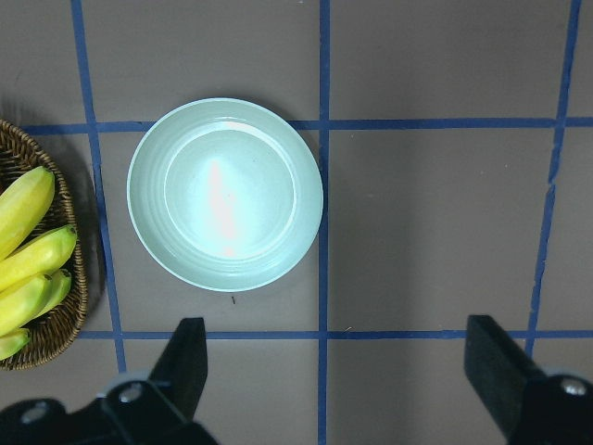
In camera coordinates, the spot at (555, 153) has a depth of 443 mm.
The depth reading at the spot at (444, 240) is 468 mm.
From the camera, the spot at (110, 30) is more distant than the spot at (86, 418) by 322 mm.
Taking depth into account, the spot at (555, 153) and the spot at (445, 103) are 127 mm apart.
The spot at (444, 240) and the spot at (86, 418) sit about 422 mm from each other.
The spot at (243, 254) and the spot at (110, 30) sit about 258 mm from each other.
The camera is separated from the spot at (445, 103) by 433 mm.
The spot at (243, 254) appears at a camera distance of 465 mm.
